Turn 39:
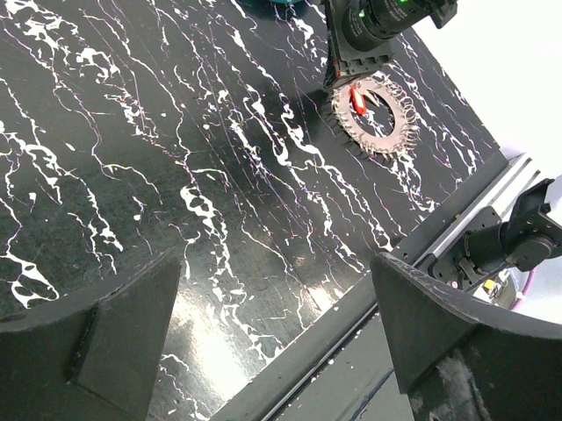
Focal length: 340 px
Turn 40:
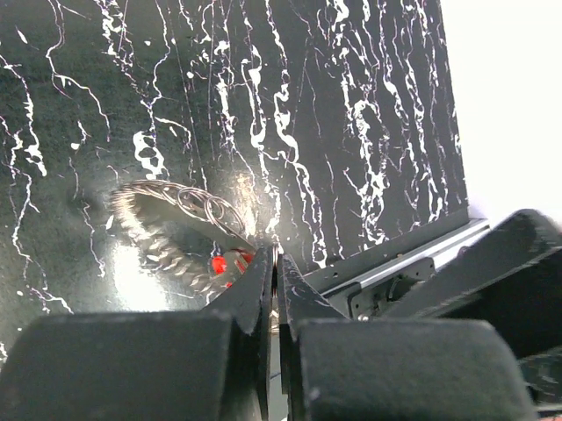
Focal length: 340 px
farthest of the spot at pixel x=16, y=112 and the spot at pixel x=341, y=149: the spot at pixel x=341, y=149
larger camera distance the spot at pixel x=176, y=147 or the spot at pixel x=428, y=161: the spot at pixel x=428, y=161
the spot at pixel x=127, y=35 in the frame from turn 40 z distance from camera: 0.327 m
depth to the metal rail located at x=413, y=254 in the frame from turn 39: 0.483 m
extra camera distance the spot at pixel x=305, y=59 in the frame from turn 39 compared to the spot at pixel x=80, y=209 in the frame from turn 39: 0.189 m
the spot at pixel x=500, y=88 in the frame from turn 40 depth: 0.602 m
